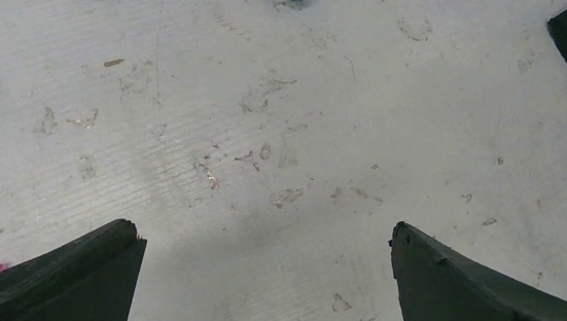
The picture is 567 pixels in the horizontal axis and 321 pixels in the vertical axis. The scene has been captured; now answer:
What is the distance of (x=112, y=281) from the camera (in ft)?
0.394

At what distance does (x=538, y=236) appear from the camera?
320mm

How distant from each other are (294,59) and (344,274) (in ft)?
0.487

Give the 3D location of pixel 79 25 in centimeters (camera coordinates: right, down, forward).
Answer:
(-13.0, -8.6, 28.5)

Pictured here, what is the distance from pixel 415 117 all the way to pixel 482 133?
52 mm

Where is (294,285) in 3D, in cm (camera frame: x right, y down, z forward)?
(0.7, 8.2, 28.9)

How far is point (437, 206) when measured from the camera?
12.22 inches

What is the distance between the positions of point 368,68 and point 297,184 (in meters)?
0.096

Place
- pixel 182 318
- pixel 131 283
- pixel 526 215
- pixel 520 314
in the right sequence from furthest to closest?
pixel 526 215 → pixel 182 318 → pixel 131 283 → pixel 520 314

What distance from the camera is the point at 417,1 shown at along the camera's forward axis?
0.324 metres

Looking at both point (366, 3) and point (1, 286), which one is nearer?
point (1, 286)

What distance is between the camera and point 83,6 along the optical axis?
0.940 ft

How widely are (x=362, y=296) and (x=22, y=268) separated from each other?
0.781 feet

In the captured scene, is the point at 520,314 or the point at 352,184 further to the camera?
the point at 352,184

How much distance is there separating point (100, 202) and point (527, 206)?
0.295 meters

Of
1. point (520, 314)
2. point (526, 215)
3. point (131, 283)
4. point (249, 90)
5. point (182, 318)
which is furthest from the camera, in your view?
point (526, 215)

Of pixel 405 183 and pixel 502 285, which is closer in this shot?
pixel 502 285

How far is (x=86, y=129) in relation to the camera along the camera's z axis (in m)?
0.279

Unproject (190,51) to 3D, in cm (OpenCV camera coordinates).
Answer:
(-6.1, -7.1, 29.4)

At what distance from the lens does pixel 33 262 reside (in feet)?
0.327

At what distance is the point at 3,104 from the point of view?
272mm

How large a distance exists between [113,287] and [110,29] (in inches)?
8.45

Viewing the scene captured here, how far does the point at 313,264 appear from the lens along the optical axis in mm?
292
